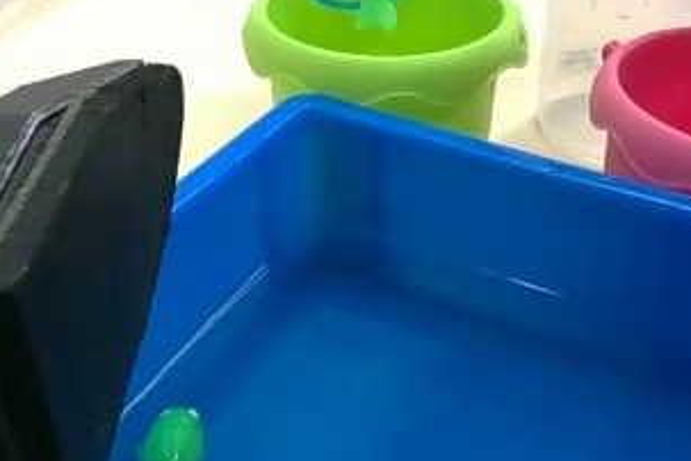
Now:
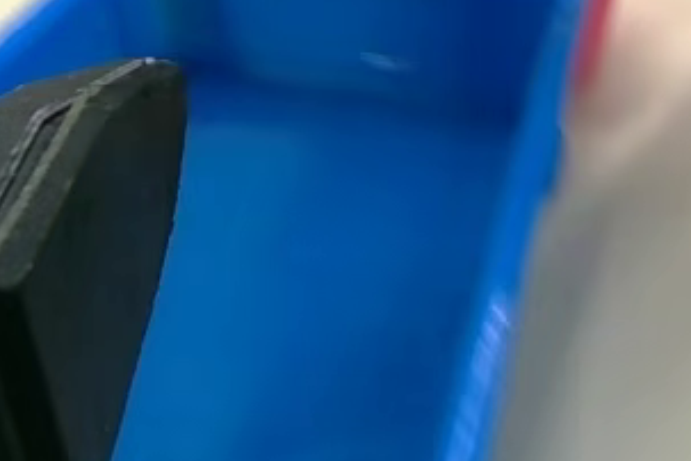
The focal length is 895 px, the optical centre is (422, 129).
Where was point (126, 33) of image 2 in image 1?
[269, 214]
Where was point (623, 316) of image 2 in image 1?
out of view
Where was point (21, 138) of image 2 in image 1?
on the gripper
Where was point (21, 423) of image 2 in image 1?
on the gripper
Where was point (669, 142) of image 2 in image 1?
out of view
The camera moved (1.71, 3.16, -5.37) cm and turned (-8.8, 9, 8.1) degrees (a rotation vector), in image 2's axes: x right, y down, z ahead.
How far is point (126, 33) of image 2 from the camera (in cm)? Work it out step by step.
Same point in image 1: (269, 214)
Lens distortion: small
Corrected for the turn = (269, 214) rotated by (8.8, -9, -8.1) degrees = (125, 109)
Shift in y = 109 - 33 = 76 px
Pixels from centre = 109 - 129 = -20 px
Depth = (focal length * move down - pixels from centre * move ahead) / shift = (895 * 3.16 - (-20) * (-5.37)) / 76 = (2828.2 - 107.4) / 76 = 2720.8 / 76 = 35.8 cm
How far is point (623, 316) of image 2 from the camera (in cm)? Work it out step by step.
Same point in image 1: out of view, so can't triangulate
Depth ≈ 29.1 cm
